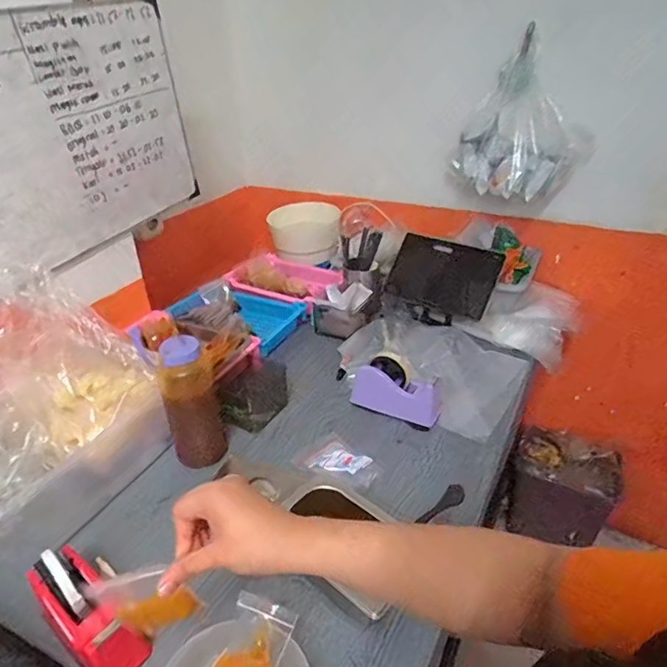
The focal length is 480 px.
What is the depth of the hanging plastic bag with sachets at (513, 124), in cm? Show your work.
Edge pixels: (535, 22), (449, 168)
Real size: about 38.1 cm
Size in pixels = sqrt((535 - 449)^2 + (168 - 22)^2) = 169 px
Depth = focal length * real size / size in pixels = 480 * 38.1 / 169 = 108.2 cm
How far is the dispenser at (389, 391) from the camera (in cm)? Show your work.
Edge pixels: (354, 373), (438, 402)
Real size: about 16.1 cm
Size in pixels = sqrt((438 - 354)^2 + (402 - 373)^2) = 89 px
Depth = focal length * real size / size in pixels = 480 * 16.1 / 89 = 86.8 cm
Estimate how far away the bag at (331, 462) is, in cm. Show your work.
Edge pixels: (305, 448), (376, 476)
Real size: about 12.1 cm
Size in pixels = sqrt((376 - 305)^2 + (476 - 448)^2) = 76 px
Depth = focal length * real size / size in pixels = 480 * 12.1 / 76 = 76.4 cm
